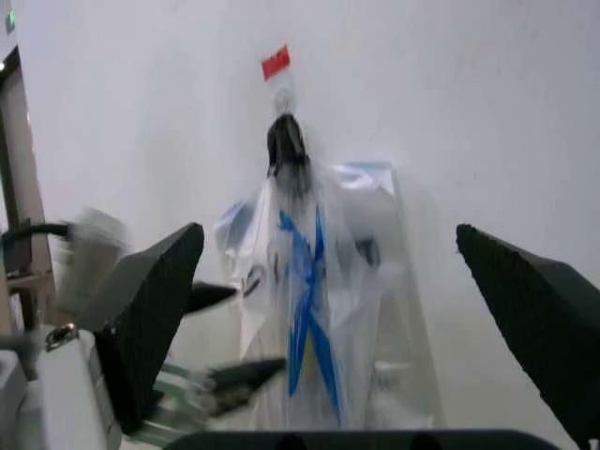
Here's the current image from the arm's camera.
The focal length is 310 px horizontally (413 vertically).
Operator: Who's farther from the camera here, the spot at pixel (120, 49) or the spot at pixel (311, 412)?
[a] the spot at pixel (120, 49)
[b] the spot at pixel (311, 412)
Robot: a
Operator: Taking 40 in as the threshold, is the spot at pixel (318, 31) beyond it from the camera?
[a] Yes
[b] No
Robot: b
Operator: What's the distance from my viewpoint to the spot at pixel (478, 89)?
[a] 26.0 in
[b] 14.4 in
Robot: b
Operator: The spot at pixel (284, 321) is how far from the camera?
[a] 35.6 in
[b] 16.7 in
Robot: b
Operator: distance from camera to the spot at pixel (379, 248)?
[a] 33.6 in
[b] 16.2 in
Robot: b
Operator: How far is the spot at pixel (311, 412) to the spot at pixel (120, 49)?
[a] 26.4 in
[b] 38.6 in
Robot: a
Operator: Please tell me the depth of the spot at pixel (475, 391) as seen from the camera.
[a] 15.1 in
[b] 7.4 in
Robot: a
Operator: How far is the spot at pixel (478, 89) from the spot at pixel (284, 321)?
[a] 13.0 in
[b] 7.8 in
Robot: a
